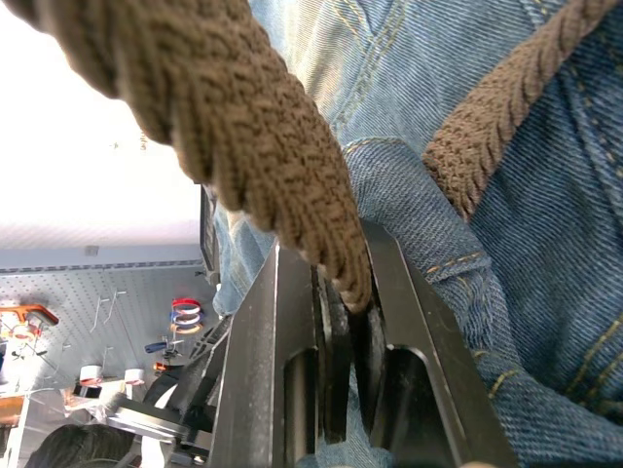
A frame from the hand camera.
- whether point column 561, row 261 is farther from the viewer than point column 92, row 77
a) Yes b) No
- a)
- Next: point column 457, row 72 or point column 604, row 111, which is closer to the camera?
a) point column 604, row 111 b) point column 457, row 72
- a)
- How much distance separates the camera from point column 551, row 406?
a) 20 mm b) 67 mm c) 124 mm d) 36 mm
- b)
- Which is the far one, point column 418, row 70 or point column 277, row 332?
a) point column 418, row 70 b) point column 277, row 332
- a)
